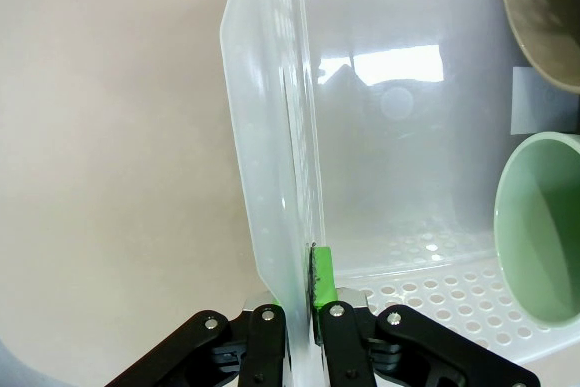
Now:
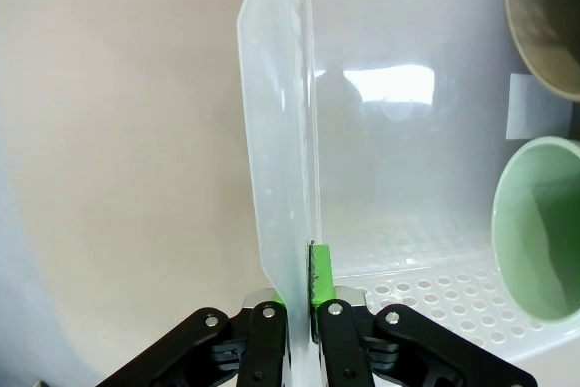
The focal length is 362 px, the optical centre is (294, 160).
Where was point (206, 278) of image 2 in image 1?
[43, 262]
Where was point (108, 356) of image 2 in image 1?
[16, 340]
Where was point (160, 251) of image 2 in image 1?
[12, 239]
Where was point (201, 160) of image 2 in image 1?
[13, 159]
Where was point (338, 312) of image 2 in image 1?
on the gripper
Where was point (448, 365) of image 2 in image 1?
on the gripper
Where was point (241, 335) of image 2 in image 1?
on the gripper
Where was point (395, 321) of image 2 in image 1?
on the gripper
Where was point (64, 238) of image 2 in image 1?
out of view
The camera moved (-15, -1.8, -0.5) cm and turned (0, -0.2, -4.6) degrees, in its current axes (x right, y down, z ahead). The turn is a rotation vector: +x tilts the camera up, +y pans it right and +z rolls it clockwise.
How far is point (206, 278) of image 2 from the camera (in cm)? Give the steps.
Same point in image 1: (43, 262)
Lens distortion: too large to triangulate
Estimated depth ≈ 24.8 cm
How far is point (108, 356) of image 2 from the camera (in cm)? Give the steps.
Same point in image 1: (16, 340)
Lens distortion: too large to triangulate
Estimated depth ≈ 30.5 cm
